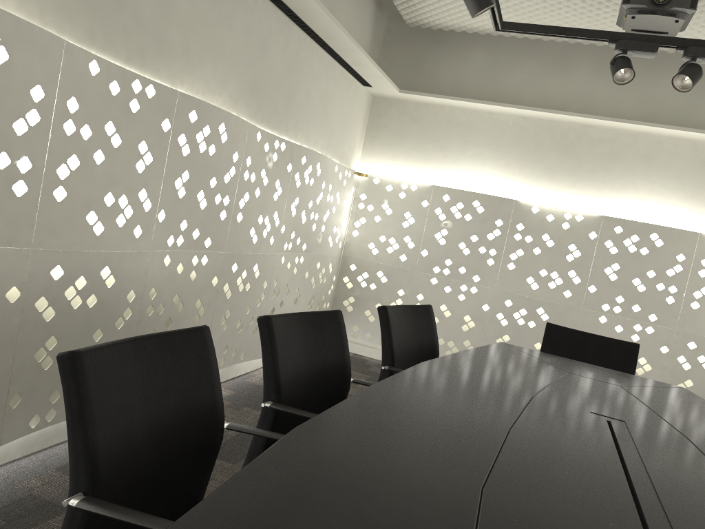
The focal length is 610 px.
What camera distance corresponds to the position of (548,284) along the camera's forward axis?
426cm

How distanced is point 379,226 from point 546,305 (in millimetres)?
1342

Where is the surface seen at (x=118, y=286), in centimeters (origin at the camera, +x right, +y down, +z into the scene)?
(-89, 9, 233)

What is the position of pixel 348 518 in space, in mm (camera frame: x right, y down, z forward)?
(-6, 342, 824)

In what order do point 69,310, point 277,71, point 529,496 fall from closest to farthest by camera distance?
1. point 529,496
2. point 69,310
3. point 277,71

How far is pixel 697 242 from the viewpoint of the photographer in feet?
13.1

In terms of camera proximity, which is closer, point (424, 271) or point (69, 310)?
point (69, 310)

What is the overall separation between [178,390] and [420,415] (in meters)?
0.52

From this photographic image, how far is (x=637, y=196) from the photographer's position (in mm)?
4218

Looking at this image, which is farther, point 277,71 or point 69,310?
point 277,71

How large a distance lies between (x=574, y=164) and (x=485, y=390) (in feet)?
10.2

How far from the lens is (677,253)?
13.2 feet

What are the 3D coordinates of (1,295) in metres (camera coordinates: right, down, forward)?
(-1.07, 0.10, 1.85)

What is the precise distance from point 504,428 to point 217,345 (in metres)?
2.10

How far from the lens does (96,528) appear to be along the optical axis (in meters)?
1.00

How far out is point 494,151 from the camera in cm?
452

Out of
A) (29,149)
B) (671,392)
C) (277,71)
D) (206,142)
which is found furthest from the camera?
(277,71)

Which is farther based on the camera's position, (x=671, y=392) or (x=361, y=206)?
(x=361, y=206)

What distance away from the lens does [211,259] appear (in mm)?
2957

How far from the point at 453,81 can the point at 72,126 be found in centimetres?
321

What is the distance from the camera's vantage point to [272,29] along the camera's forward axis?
3.14 metres

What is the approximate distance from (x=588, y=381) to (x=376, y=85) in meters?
2.91

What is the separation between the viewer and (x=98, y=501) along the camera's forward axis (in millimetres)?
934
